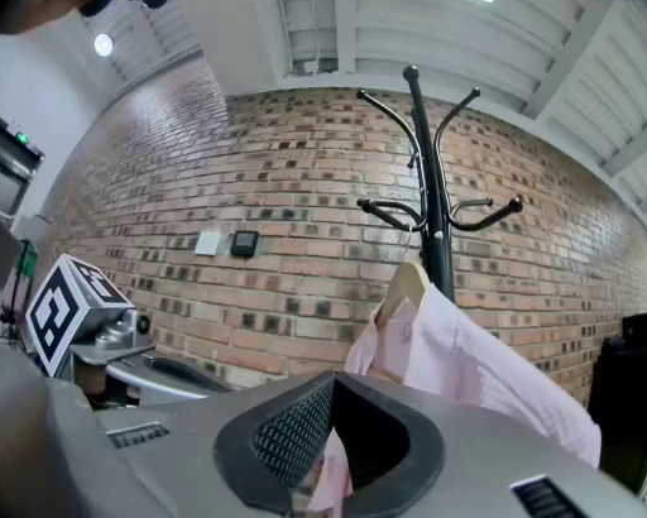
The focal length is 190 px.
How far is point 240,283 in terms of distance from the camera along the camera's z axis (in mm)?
616

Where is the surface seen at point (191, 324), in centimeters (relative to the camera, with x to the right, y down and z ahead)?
(-47.4, 22.6, 58.9)

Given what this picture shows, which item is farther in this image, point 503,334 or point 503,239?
point 503,239

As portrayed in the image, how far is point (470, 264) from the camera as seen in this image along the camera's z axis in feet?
1.824

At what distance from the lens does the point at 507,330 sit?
18.25 inches

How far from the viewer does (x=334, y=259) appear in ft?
1.986

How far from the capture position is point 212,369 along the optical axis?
53.0cm

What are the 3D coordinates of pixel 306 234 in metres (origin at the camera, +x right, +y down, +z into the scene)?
(-0.058, -0.084, 0.647)

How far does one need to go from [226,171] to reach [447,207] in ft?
2.971

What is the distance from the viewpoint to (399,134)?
2.588 feet

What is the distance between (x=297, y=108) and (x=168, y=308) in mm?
1183

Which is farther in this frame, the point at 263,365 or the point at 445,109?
the point at 445,109

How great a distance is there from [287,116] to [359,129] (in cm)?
40.8

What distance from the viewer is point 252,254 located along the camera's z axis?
2.107 feet

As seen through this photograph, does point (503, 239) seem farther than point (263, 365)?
Yes

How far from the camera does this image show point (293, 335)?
54.1cm

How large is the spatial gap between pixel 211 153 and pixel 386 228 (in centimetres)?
96.3
